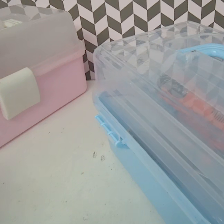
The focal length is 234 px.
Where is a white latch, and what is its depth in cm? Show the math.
Position in the image: (16, 95)
Edge pixels: (9, 75), (25, 109)
Apparent size = √((25 - 9)² + (109 - 75)²) = 38 px
Actual size ≈ 5.1 cm
Distance from the camera = focal length × actual size / apparent size = 234 × 5.1 / 38 = 31.4 cm
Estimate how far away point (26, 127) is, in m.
0.341
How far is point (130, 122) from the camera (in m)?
0.235
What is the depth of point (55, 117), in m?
0.361
